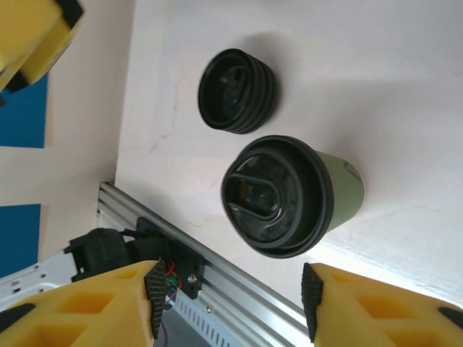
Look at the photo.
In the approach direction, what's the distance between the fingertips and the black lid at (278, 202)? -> around 0.091 m
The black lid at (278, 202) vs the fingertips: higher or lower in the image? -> higher
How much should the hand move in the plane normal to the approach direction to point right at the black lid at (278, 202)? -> 0.030 m right, 0.029 m down
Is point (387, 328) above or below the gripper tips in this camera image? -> below
